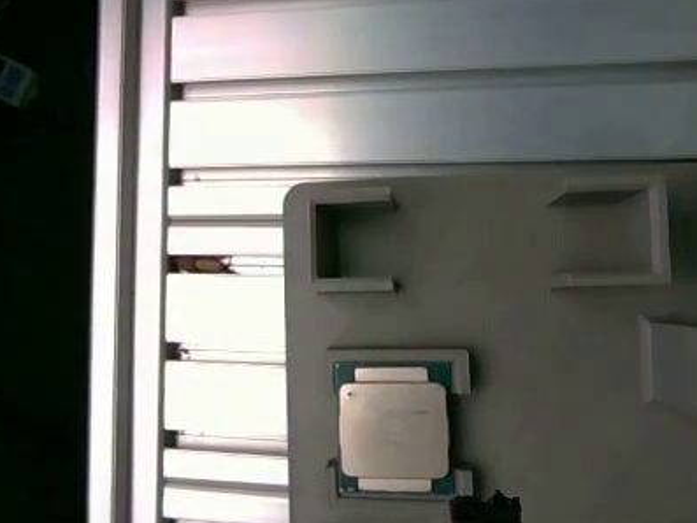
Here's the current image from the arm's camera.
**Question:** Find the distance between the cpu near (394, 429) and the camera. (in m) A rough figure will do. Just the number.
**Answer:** 0.28

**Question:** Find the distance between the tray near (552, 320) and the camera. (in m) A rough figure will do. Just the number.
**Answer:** 0.29

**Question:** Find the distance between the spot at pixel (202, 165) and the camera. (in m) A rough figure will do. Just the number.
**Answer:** 0.31

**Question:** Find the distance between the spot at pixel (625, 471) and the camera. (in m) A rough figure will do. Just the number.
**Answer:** 0.28

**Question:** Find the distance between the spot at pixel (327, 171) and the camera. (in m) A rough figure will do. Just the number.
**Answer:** 0.30

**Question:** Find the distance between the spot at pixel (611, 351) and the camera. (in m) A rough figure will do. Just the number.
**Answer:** 0.28

